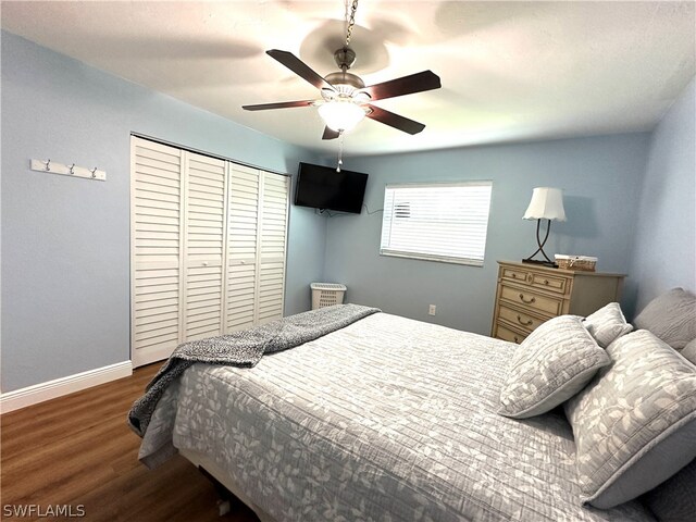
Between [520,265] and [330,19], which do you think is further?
[520,265]

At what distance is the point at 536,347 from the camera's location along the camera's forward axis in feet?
4.01

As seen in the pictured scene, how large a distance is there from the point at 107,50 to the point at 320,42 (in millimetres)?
1342

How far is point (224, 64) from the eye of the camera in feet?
6.16

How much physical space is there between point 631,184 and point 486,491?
290 centimetres

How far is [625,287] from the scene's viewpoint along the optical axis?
8.03ft

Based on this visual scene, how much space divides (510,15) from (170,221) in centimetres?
273

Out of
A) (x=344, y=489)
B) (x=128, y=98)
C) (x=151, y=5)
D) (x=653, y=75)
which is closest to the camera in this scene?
(x=344, y=489)

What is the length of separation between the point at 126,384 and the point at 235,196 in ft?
6.23

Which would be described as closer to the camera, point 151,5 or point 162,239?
point 151,5

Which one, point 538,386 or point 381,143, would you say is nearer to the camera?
point 538,386

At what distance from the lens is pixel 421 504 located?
786 millimetres

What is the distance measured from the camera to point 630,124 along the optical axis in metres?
2.30

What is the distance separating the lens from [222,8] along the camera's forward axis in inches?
54.6

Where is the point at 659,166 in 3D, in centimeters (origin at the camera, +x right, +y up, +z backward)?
(219, 66, -210)

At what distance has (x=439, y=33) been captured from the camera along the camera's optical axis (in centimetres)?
145

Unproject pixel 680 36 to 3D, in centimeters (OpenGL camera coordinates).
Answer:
(149, 101, -134)

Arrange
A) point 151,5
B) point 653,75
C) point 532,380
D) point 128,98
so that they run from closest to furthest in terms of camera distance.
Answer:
point 532,380
point 151,5
point 653,75
point 128,98

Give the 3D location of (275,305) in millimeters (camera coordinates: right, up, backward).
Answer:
(-918, -559, -3793)

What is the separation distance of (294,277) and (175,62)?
2.55 metres

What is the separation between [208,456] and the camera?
4.11 ft

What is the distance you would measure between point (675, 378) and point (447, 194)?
289 centimetres

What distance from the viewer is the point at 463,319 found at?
327cm
